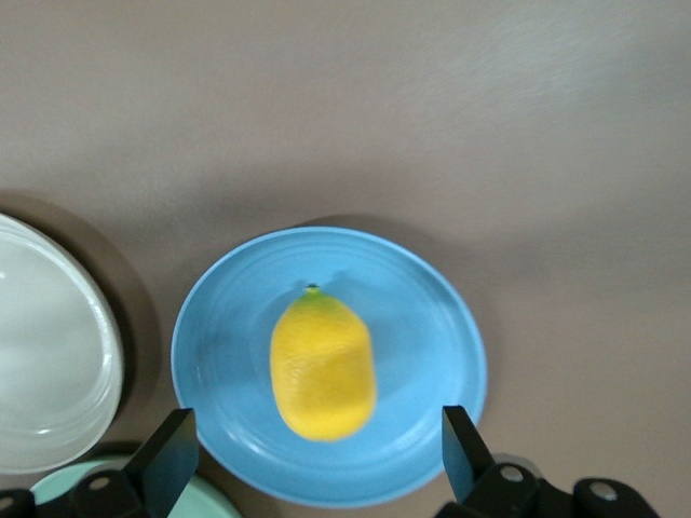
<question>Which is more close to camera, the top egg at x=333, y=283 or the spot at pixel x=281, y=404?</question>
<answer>not visible</answer>
<question>How far is the lemon at x=322, y=367 from the spot at pixel x=443, y=231? (Unit: cm)</question>
<answer>11.1</answer>
<question>How far does the plate at x=432, y=336 lie from the point of view of this shot? (Unit: cm)</question>
<answer>26.6</answer>
